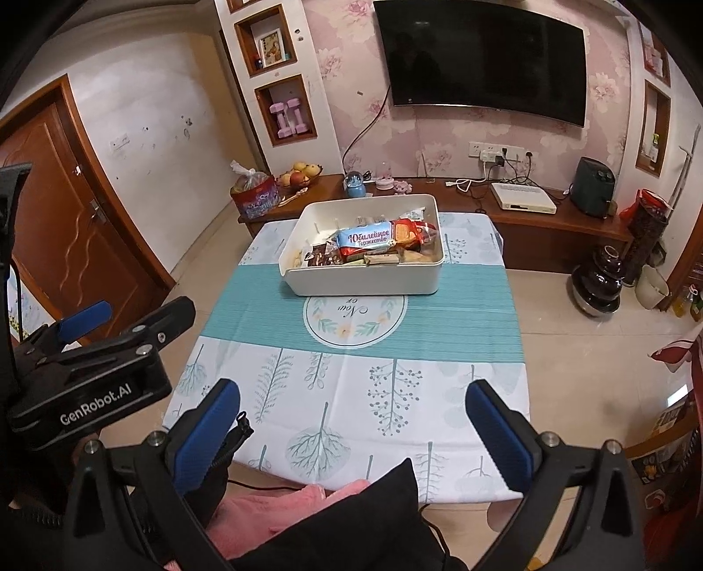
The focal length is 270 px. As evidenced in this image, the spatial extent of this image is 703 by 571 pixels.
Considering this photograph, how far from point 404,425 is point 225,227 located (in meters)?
2.487

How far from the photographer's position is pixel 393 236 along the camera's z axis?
0.510 m

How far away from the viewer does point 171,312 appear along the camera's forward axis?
4.63 inches

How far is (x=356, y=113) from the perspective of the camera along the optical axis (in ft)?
3.946

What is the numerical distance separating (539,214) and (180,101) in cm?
283.7

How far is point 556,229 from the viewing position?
1.032m

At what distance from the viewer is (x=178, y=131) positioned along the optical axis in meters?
1.606

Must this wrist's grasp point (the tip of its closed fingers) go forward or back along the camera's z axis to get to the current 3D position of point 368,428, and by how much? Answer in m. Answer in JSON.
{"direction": "forward", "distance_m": 0.233}

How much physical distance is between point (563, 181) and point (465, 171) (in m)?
0.654

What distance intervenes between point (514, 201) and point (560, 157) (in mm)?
534

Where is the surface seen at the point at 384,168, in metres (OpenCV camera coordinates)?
(0.176, -0.748, 1.359)

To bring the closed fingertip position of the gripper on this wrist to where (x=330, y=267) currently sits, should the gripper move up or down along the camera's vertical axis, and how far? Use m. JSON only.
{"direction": "up", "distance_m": 0.098}

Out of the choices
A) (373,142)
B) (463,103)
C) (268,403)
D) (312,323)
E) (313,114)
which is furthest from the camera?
(373,142)

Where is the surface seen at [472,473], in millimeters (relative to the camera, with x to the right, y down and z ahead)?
(163, 234, 286)

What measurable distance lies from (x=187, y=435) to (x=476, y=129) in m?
1.595

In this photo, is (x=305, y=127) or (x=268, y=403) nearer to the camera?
(x=268, y=403)

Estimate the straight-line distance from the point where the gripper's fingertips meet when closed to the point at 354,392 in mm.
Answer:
294

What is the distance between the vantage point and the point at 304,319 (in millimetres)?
520

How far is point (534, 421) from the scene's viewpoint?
2.748ft

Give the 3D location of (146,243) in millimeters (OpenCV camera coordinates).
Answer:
(-1596, -462, 1596)

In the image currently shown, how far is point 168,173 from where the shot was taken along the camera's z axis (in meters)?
1.653

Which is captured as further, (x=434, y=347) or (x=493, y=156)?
(x=493, y=156)

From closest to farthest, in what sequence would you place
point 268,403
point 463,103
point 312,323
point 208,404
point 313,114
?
point 208,404 < point 268,403 < point 312,323 < point 463,103 < point 313,114

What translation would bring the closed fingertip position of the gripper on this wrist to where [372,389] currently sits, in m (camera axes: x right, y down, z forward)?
(0.030, 0.098, 0.273)

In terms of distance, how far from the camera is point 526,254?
1.215 meters

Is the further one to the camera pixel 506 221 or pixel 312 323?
pixel 506 221

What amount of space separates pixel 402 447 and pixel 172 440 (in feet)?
1.113
